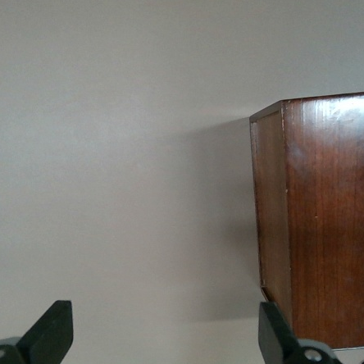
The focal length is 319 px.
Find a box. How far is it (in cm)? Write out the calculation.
Position in the image: (363, 221)
Edges: (346, 94), (363, 345)
Size in pixels = sqrt((363 - 346)^2 + (345 - 94)^2) = 252 px
Actual size ≈ 33.7 cm
Distance from the camera = focal length * actual size / size in pixels = 319 * 33.7 / 252 = 42.7 cm
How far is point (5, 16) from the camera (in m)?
0.574
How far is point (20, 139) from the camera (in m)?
0.606
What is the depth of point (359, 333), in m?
0.432
